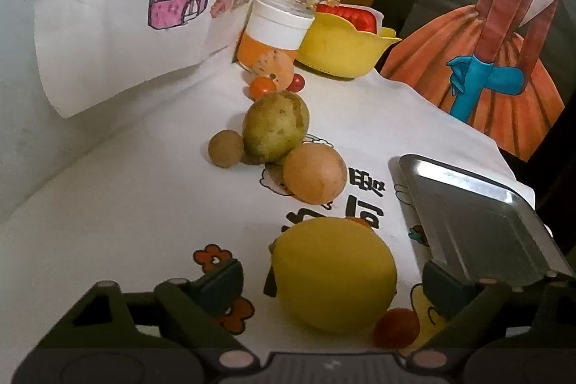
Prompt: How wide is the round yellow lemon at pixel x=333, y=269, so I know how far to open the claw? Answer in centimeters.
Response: ~5.6 centimetres

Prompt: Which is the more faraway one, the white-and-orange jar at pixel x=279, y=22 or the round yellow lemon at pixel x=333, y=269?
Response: The white-and-orange jar

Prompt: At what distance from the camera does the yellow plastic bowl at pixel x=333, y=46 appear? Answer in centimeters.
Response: ~45.6 centimetres

